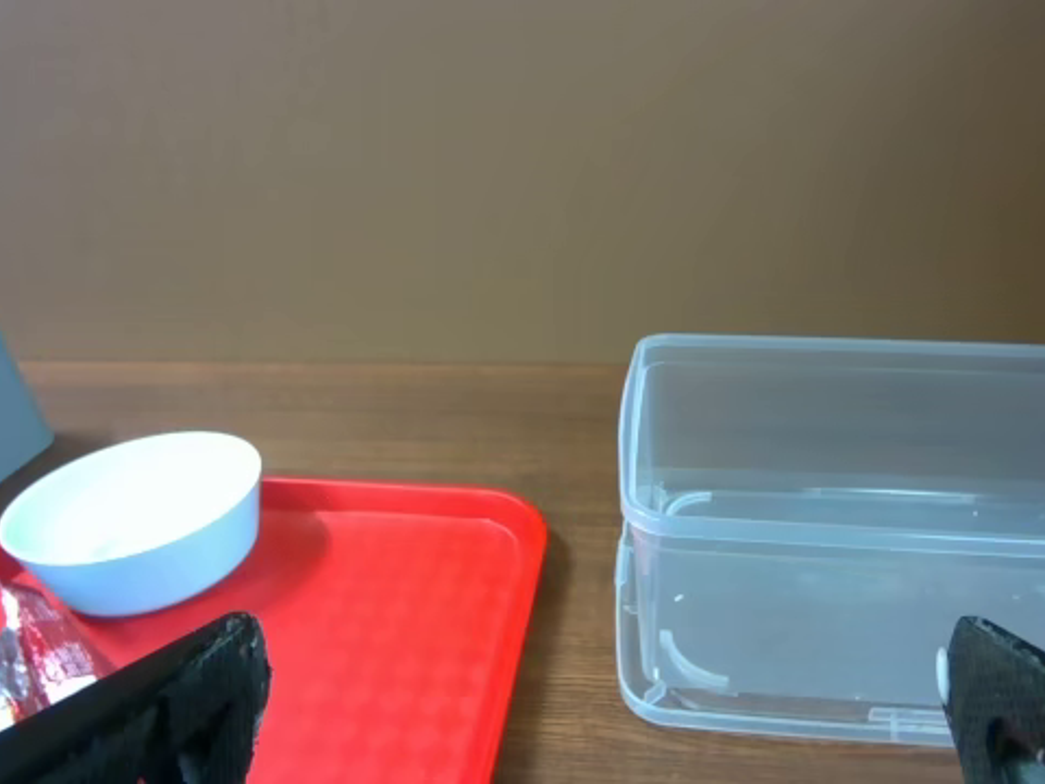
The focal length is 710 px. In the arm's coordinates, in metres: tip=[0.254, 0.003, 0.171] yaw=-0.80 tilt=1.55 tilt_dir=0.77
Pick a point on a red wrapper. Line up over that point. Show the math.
Red wrapper: pixel (42, 660)
Going straight down, the gripper lands: below the picture
Error right in the picture ≈ -0.232 m
Error up in the picture ≈ 0.139 m
Picture right, in the arm's axes = (cos(yaw), sin(yaw)) = (cos(-0.80), sin(-0.80)) = (0.697, -0.717)
Picture up, in the arm's axes = (-sin(yaw), cos(yaw)) = (0.717, 0.697)
Move = error right × picture right + error up × picture up = -0.232 × (0.697, -0.717) + 0.139 × (0.717, 0.697) = (-0.062, 0.263) m
Target = tip + move = (0.254, 0.003) + (-0.062, 0.263) = (0.192, 0.266) m
Distance to move = √((-0.062)² + 0.263²) = 0.270 m
Lined up to begin with (within 0.02 m)? 0.270 ≥ 0.02, so no
